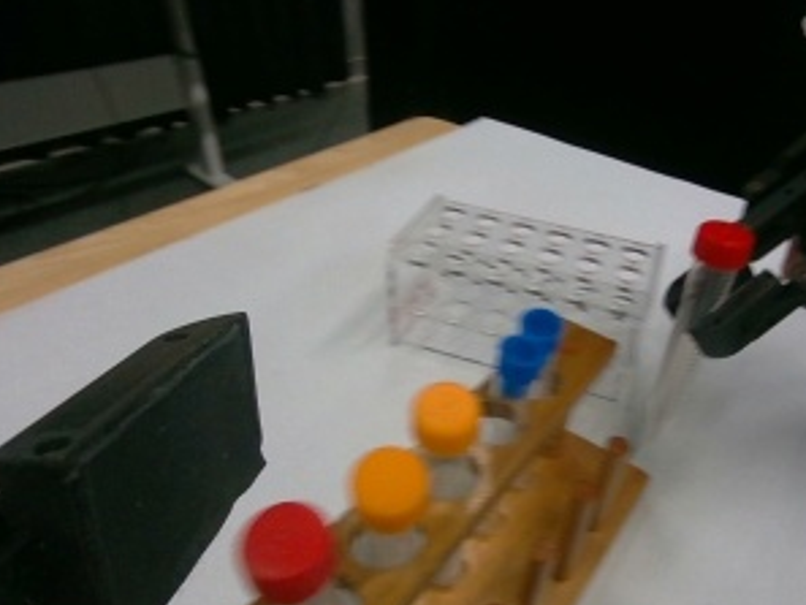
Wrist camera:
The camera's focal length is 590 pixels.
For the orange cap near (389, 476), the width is 2 cm.
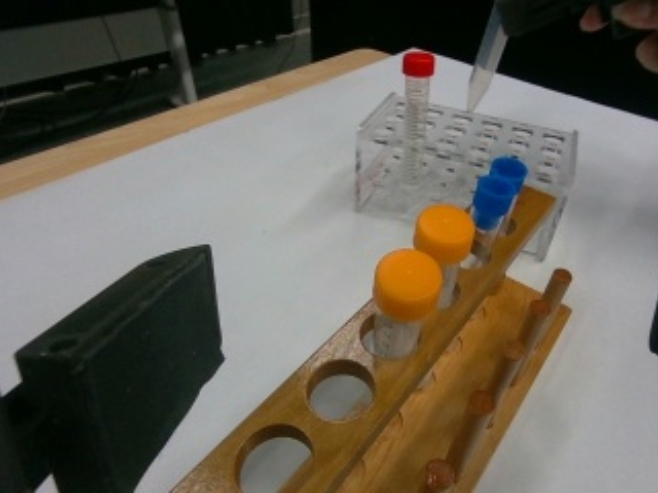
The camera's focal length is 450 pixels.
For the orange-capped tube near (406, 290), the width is 2 cm.
